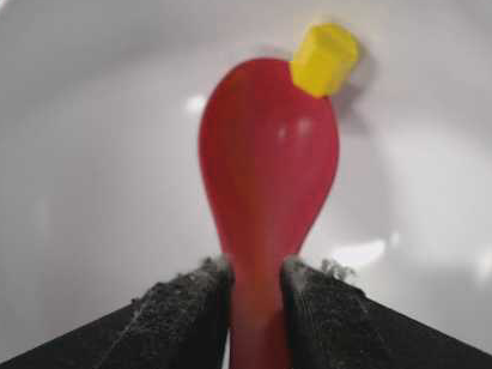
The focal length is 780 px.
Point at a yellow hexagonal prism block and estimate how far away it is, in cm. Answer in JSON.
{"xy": [323, 59], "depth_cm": 19.8}
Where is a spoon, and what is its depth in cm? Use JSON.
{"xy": [268, 174], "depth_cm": 18.6}
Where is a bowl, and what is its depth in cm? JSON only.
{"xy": [47, 187], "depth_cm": 22.0}
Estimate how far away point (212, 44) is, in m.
0.23
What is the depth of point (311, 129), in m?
0.19
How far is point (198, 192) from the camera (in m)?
0.24
